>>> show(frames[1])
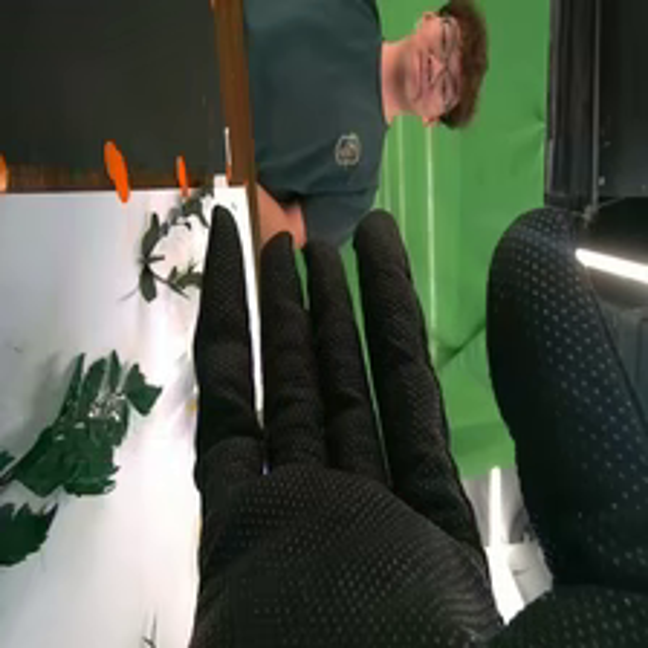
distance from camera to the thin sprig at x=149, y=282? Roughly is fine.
It's roughly 228 mm from the lens.

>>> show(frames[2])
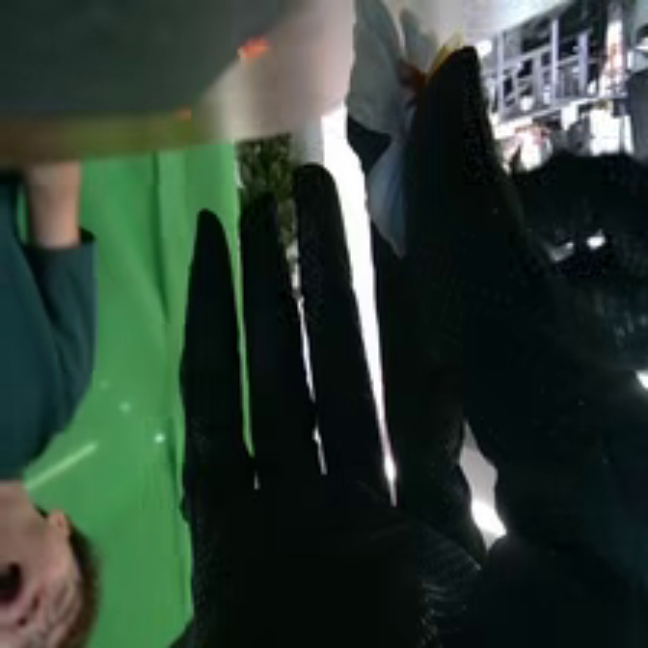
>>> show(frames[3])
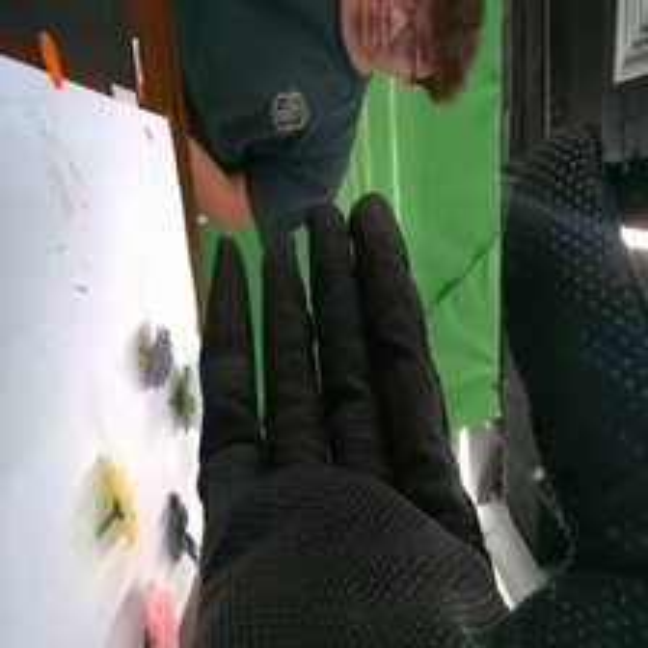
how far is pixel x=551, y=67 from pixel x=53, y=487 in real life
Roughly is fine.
My estimate is 2686 mm.

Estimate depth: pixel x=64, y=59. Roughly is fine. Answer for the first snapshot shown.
That's 166 mm.

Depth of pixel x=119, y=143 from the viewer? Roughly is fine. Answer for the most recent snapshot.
293 mm.

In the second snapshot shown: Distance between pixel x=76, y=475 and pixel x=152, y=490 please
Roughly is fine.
Approximately 266 mm.

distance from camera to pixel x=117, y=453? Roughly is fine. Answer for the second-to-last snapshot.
1171 mm.

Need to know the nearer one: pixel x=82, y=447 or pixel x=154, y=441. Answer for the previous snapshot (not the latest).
Pretty sure it's pixel x=82, y=447.

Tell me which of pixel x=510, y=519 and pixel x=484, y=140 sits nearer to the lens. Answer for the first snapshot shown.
That would be pixel x=484, y=140.

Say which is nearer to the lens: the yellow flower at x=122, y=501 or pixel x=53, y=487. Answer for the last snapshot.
Going with pixel x=53, y=487.

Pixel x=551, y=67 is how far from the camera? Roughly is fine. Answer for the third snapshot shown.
About 2101 mm from the camera.

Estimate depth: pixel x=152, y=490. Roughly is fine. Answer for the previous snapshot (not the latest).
I'd estimate 1289 mm.

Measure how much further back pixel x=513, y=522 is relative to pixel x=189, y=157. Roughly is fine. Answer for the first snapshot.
2638 mm behind.

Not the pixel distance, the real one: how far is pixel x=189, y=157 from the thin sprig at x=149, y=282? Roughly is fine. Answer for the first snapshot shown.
~95 mm

